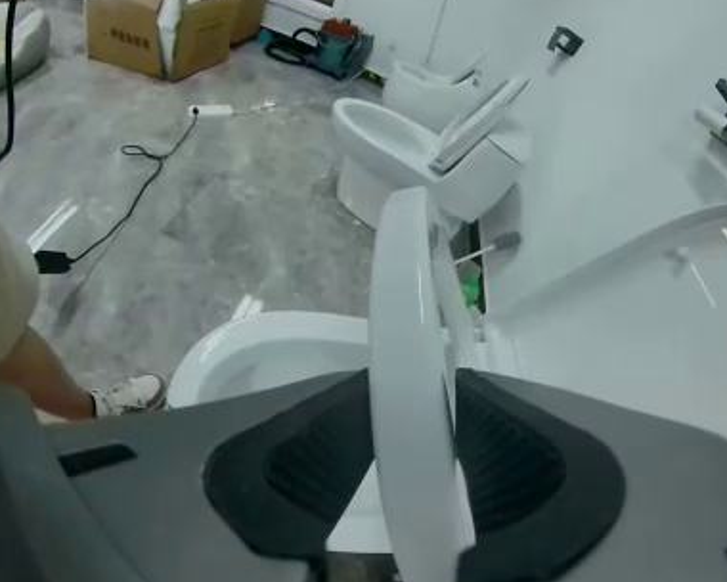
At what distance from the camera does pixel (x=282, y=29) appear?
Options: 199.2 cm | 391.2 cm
199.2 cm
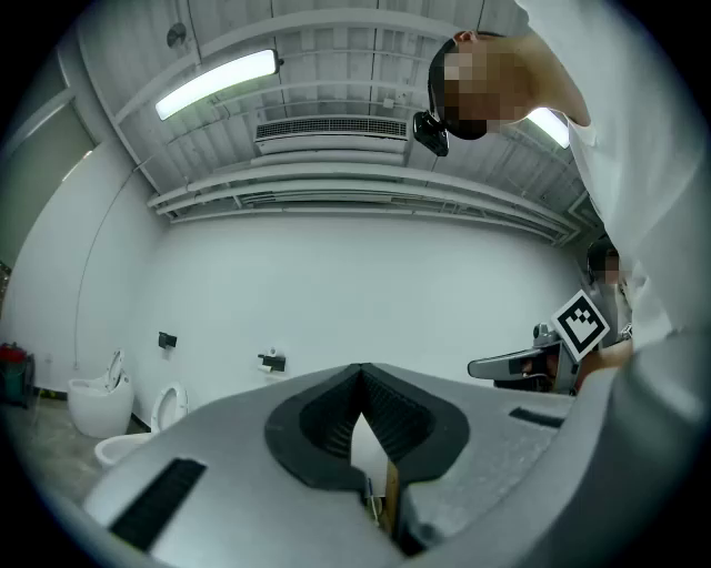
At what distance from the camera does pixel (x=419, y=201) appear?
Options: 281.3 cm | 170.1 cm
170.1 cm
